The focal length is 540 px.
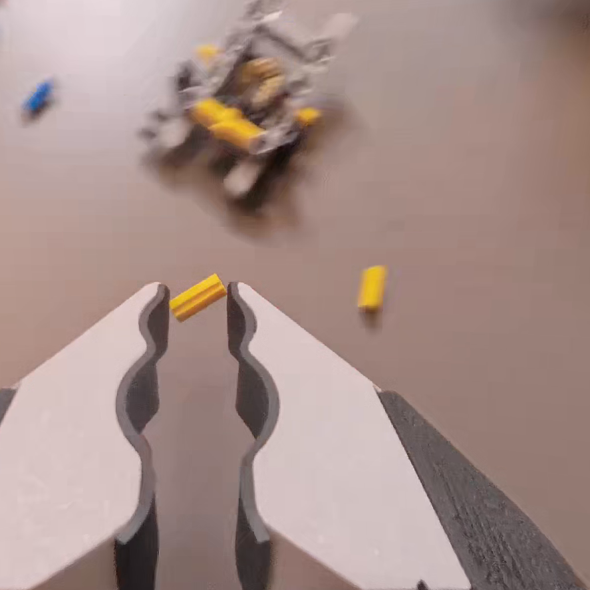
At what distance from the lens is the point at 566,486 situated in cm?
23.5

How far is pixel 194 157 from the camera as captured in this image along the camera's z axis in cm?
22.4

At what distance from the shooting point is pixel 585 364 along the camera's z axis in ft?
0.832

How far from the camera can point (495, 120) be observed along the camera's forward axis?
27.6 centimetres

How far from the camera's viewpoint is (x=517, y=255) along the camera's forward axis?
0.259 metres

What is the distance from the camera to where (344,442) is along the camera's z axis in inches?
3.40
